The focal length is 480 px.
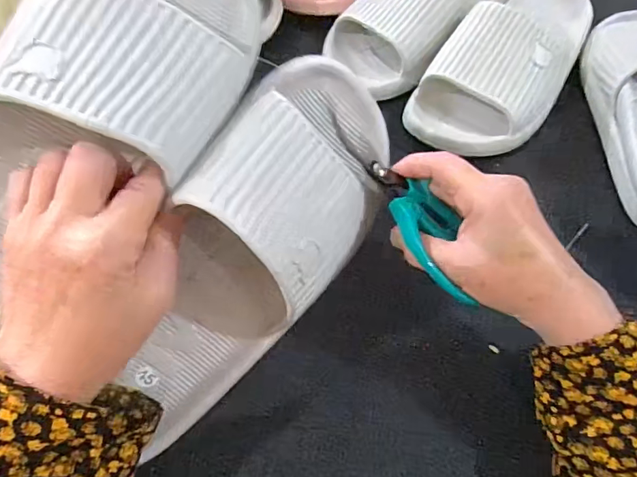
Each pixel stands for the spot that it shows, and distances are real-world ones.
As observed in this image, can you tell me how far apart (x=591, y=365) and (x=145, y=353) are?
25.6 cm

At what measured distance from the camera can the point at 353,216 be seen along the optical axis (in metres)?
0.30

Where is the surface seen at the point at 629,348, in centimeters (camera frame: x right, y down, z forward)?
(16.9, 6.0, 25.3)

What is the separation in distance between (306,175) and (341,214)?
0.03m

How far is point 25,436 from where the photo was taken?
0.22 meters

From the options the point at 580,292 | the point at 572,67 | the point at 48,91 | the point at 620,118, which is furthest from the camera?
the point at 572,67

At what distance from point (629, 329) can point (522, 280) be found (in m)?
0.07

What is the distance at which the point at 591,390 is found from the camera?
0.26 m

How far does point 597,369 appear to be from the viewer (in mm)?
256

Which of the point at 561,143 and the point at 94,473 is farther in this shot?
the point at 561,143

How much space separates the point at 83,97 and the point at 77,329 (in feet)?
0.35

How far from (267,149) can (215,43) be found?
65 mm

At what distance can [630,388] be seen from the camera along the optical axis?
0.25m

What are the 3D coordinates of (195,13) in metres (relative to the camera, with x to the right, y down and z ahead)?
(-0.068, -0.125, 0.279)

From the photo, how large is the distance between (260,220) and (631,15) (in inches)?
19.93

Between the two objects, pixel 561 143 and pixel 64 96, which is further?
pixel 561 143

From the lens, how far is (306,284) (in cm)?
27.9

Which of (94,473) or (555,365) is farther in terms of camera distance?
(555,365)

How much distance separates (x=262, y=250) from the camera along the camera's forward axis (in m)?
0.25

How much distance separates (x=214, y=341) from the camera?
0.30 meters

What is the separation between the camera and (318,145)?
29.0 centimetres

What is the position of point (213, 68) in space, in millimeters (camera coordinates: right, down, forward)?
(-55, -90, 264)

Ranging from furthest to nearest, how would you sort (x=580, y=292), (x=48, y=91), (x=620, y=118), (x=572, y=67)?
(x=572, y=67) > (x=620, y=118) > (x=580, y=292) > (x=48, y=91)
